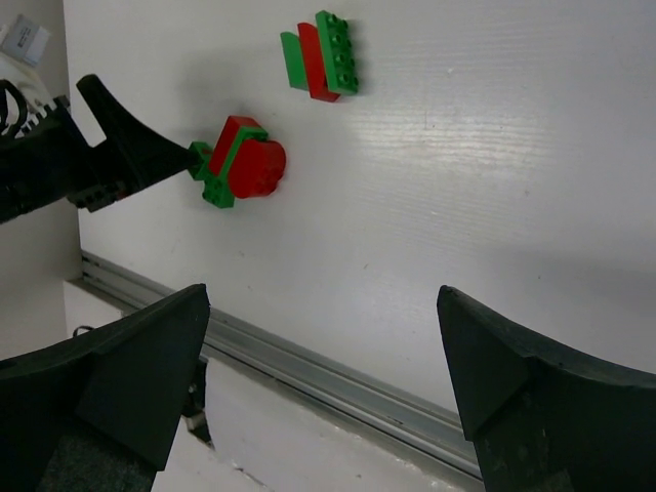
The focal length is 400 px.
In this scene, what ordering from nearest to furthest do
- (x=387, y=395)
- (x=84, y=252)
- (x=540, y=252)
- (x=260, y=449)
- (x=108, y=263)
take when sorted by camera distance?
(x=540, y=252) → (x=387, y=395) → (x=260, y=449) → (x=108, y=263) → (x=84, y=252)

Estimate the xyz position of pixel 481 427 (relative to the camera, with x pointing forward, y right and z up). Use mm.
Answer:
(104, 38, -48)

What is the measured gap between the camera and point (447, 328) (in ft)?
0.450

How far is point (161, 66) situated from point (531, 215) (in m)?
0.457

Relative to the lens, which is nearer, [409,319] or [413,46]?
[413,46]

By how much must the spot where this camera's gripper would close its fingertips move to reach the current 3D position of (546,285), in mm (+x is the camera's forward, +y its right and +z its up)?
(143, 159, -12)

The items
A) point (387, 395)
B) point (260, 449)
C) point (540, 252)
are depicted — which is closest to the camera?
point (540, 252)

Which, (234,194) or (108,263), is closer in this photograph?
(234,194)

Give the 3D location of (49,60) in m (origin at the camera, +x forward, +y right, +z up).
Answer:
(0.640, -0.462, 0.293)

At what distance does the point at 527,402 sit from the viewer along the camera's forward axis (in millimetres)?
80

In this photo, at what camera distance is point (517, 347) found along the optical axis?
0.088m

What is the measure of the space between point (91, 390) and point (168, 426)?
0.141 feet

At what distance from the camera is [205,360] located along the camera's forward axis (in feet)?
1.742

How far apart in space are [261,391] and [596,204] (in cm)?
39.1

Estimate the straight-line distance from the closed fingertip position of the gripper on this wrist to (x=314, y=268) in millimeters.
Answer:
261

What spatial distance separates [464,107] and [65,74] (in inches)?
26.40

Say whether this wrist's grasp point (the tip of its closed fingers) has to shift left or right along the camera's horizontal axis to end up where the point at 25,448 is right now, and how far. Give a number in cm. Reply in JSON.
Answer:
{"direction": "left", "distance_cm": 4.4}

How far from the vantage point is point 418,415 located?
0.374m

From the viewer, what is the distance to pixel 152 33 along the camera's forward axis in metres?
0.493

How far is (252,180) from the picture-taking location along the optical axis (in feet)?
1.297

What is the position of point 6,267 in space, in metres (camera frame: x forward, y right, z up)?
(0.654, -0.544, -0.039)

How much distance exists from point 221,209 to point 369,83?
0.751 feet

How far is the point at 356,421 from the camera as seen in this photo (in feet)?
1.369

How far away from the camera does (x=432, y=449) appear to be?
1.225ft

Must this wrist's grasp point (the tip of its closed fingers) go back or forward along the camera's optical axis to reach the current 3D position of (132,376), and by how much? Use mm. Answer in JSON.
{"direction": "back", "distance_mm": 54}

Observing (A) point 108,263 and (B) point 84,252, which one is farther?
(B) point 84,252

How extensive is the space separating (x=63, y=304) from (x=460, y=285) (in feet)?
2.446
